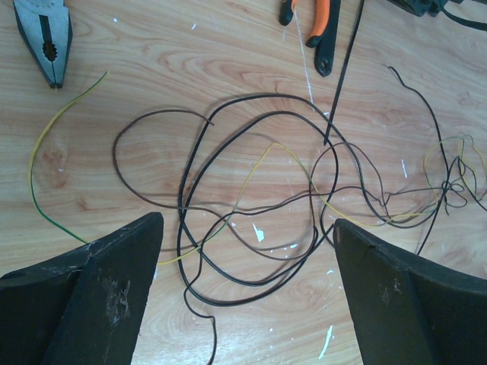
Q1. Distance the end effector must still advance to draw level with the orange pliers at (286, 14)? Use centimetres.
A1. 24.4

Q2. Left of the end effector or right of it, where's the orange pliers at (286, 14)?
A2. right

